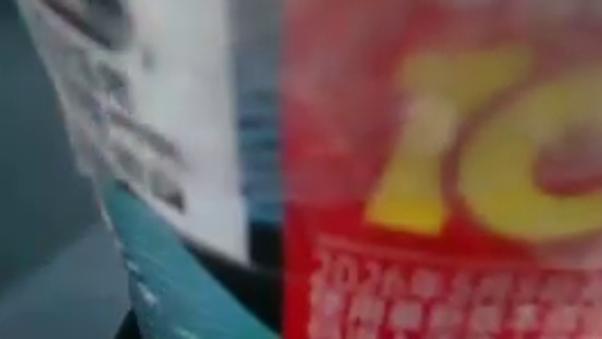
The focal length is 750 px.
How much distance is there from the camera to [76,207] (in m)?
0.313

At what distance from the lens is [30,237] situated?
297 mm

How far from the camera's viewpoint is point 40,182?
32.0 centimetres

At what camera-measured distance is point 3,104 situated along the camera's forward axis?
35.5cm
